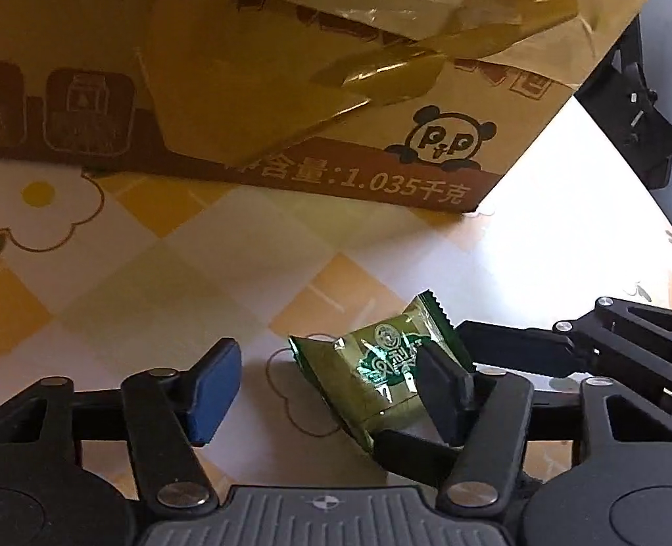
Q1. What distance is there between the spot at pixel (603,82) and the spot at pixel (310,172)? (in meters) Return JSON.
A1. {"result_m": 1.494}

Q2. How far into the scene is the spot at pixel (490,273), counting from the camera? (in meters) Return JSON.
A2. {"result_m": 0.225}

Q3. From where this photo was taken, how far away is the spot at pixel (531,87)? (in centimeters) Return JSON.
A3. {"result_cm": 17.1}

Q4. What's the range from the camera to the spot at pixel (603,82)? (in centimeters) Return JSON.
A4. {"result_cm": 129.1}

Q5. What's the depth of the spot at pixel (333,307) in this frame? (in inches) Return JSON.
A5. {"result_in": 7.0}

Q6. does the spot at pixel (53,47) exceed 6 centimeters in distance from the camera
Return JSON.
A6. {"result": true}

